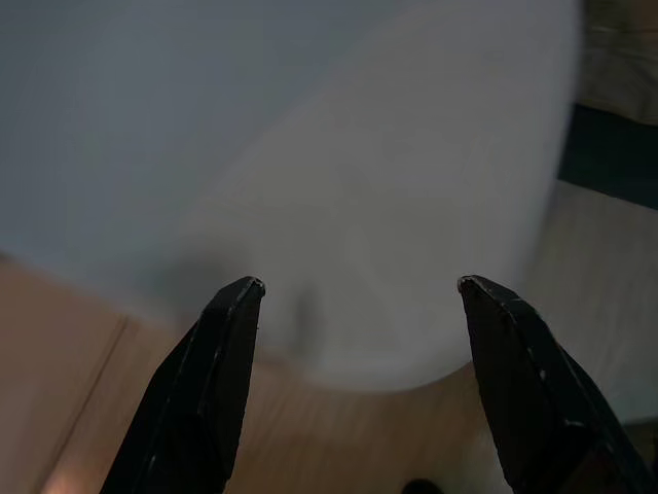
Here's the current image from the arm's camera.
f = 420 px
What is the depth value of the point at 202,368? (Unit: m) Roughly 0.075 metres from the viewpoint.
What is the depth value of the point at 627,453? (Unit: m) Roughly 0.061 metres from the viewpoint.
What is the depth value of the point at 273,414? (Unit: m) Roughly 0.754 metres from the viewpoint.
